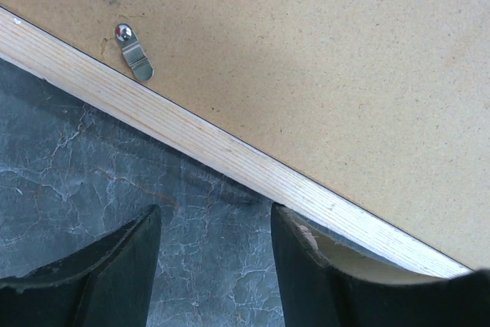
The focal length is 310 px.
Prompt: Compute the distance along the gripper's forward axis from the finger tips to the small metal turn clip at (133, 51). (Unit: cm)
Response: 4 centimeters

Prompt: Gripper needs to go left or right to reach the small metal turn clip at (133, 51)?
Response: Left

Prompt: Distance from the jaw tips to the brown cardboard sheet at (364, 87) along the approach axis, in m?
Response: 0.04 meters

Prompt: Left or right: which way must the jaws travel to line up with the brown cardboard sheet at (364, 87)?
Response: Right

